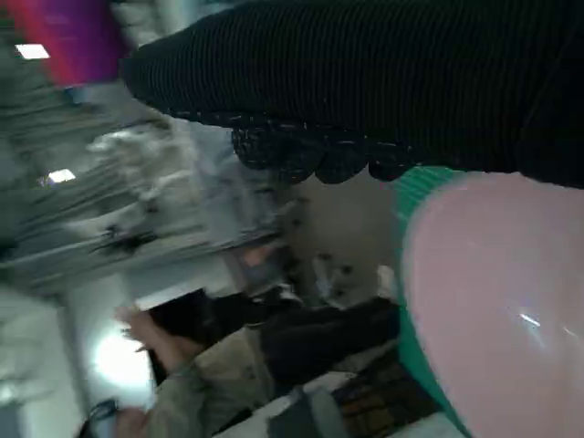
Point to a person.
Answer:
[209,383]

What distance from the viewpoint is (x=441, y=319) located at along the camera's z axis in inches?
10.58

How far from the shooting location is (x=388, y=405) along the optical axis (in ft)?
7.378

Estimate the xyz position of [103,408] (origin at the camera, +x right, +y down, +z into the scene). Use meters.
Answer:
(-0.706, 0.718, 1.374)

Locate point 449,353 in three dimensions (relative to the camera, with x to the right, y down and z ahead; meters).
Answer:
(0.114, 0.098, 0.264)

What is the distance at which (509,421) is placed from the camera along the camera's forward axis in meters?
0.233

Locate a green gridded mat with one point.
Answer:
(412, 196)

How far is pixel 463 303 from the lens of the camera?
268 mm

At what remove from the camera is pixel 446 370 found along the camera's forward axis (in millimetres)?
259

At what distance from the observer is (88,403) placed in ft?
12.215

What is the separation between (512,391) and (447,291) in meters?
0.075

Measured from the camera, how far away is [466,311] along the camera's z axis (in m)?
0.268

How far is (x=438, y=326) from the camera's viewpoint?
26.8 cm
